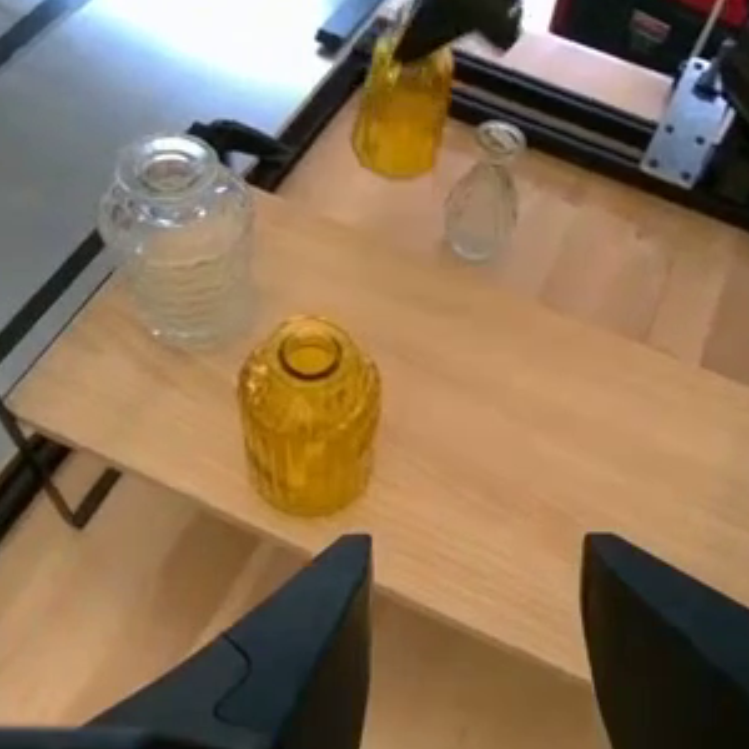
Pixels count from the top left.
Hey, how wide's the amber vase located at x=310, y=380, in metres? Number only.
0.056
